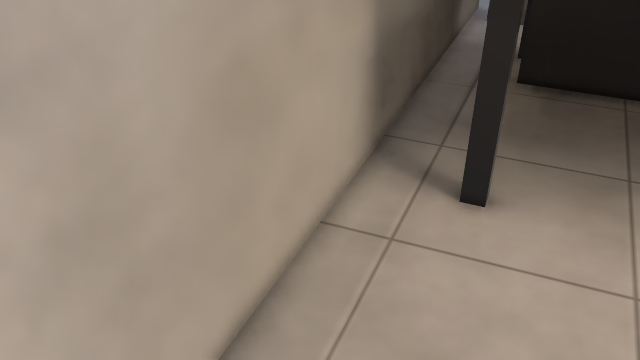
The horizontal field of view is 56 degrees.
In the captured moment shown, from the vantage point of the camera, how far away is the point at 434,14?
136.3 cm

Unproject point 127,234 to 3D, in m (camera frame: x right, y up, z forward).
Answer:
(-0.148, -0.042, 0.466)

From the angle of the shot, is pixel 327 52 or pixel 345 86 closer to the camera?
pixel 327 52

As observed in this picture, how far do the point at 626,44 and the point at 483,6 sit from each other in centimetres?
78.6

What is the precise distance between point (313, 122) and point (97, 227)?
40.5 cm

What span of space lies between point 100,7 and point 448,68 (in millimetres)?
1197

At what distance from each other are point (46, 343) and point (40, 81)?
176 mm

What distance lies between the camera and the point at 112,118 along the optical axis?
423mm

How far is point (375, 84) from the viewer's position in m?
1.030

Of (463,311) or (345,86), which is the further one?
(345,86)

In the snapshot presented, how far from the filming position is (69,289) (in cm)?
41.8

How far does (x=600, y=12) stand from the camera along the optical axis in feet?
4.168

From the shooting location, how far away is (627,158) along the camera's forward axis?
109.1 cm

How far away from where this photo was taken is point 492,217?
920mm

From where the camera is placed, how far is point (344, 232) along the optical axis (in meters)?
0.880

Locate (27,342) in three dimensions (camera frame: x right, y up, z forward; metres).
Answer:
(-0.189, -0.105, 0.391)

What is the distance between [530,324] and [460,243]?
16.9 centimetres

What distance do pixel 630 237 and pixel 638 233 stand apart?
0.019 m

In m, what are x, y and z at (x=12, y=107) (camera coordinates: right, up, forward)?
(-0.173, 0.041, 0.342)

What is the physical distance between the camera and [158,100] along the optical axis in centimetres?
46.8

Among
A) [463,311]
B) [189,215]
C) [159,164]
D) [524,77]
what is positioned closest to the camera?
[159,164]

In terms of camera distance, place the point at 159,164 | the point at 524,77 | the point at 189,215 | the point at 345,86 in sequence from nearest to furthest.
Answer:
the point at 159,164
the point at 189,215
the point at 345,86
the point at 524,77
